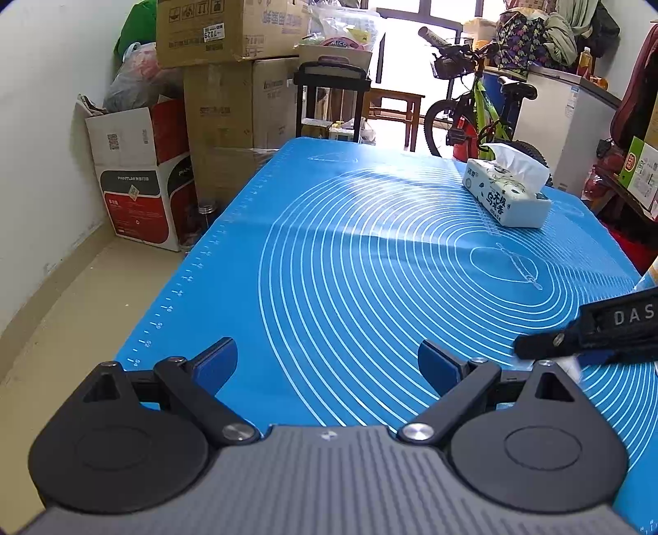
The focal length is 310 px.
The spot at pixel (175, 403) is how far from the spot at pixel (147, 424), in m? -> 0.017m
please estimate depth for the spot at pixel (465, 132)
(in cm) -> 124.7cm
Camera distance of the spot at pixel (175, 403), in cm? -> 7.1cm
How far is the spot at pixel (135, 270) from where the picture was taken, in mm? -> 908mm
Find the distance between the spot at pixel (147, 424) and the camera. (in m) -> 0.054m
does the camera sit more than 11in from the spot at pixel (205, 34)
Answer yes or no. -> yes
